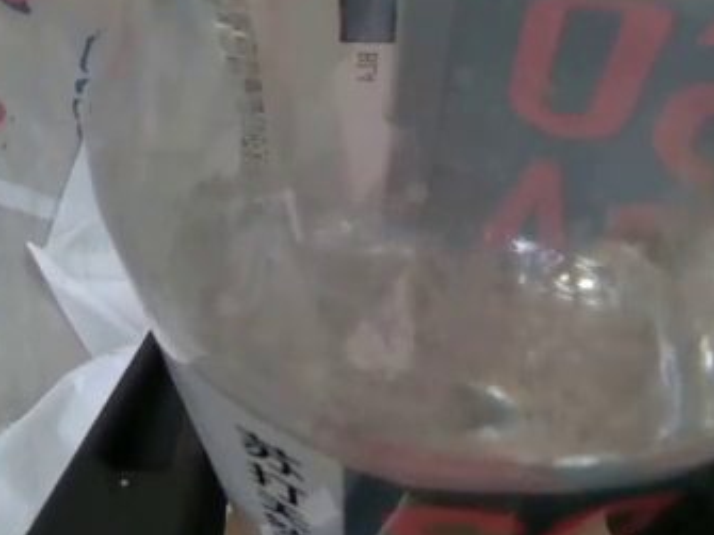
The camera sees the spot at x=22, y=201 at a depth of 21.4 cm.
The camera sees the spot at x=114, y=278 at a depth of 21.5 cm.
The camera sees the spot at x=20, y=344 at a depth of 18.9 cm.
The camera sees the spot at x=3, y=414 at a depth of 17.4 cm.
